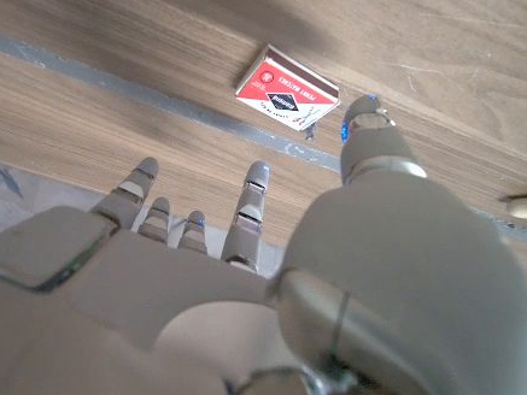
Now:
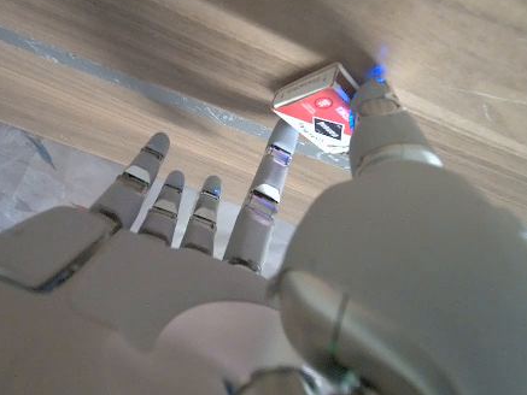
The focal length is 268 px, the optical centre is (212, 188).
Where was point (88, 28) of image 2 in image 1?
[82, 27]
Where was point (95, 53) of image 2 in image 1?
[85, 54]
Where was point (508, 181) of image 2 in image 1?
[438, 153]
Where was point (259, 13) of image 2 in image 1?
[234, 3]
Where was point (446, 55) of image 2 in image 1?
[375, 32]
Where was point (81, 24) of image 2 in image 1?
[75, 23]
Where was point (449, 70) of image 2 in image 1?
[379, 45]
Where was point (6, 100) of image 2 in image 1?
out of view
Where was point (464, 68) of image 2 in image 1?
[389, 42]
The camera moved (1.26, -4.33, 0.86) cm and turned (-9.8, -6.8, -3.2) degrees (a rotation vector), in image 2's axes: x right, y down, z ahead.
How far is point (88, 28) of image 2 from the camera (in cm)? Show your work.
Same point in image 1: (82, 27)
Lens distortion: small, but non-square pixels can throw off triangulation
Depth ≈ 14.9 cm
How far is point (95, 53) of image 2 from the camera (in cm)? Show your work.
Same point in image 1: (85, 54)
Lens distortion: small, but non-square pixels can throw off triangulation
Depth ≈ 16.9 cm
